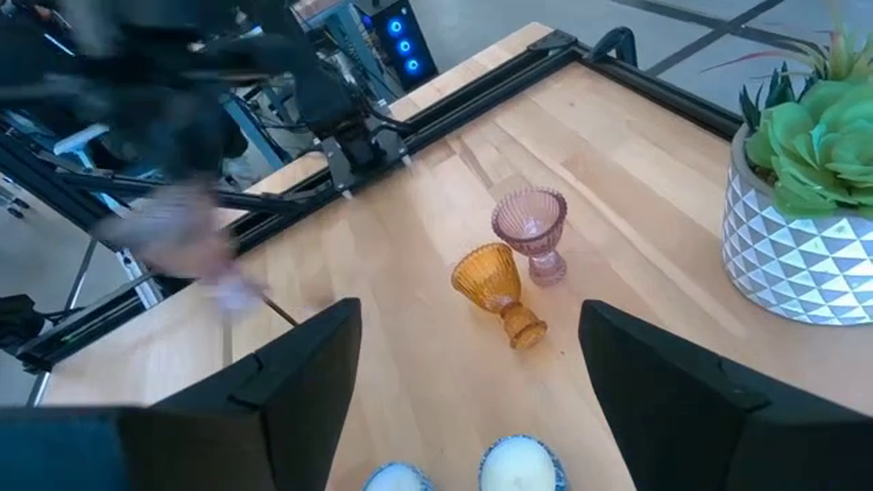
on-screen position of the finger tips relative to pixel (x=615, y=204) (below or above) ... below
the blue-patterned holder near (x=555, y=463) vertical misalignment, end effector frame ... down 20.3 cm
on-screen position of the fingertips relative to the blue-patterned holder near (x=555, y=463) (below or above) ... above
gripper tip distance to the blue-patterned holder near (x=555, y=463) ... 26.1 cm
